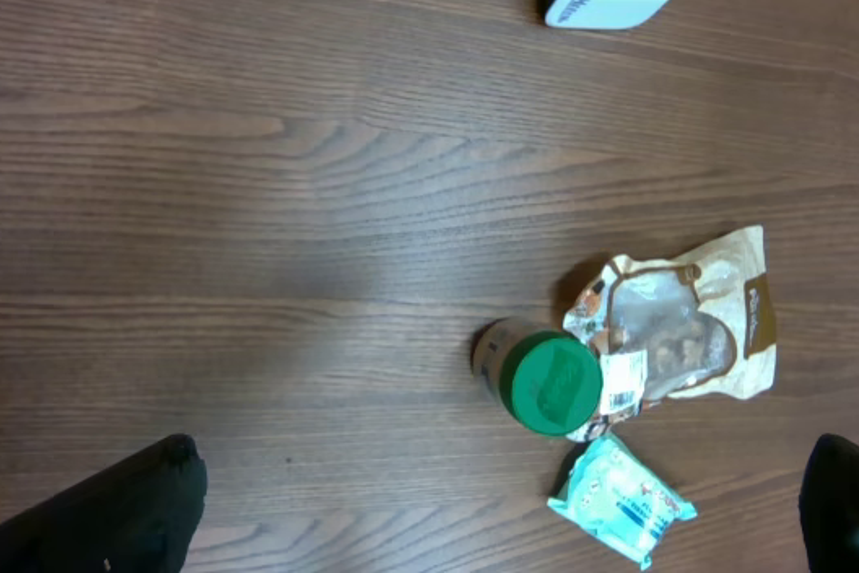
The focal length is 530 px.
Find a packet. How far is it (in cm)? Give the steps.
Location: (617, 500)
Edge pixels: (594, 535), (650, 472)
Size in pixels = sqrt((650 - 594)**2 + (535 - 472)**2) = 84 px
Real size ~ 7.0 cm
Depth = focal length * real size / size in pixels = 530 * 7.0 / 84 = 44.2 cm
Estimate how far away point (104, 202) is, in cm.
32.9
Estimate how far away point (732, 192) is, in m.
0.471
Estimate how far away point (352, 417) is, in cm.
38.6
